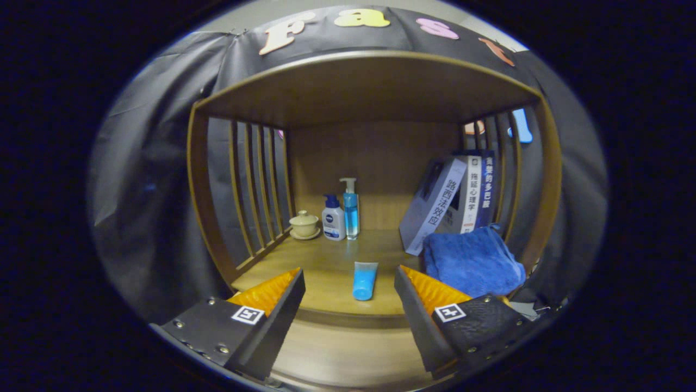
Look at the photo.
How much more distant from the viewpoint is the spot at 330,115 than the spot at 373,81? Report lengths in centimetres.
18.3 cm

How much more distant from the viewpoint is the spot at 395,151 than the spot at 446,318? Report lengths in centimetres.
42.2 cm

How much more distant from the viewpoint is the spot at 328,225 than the spot at 316,264? Report lengths in centimetres.
10.6 cm

In this picture, how far from the camera is the spot at 241,140? Report lengths in centimetres.
53.8 cm

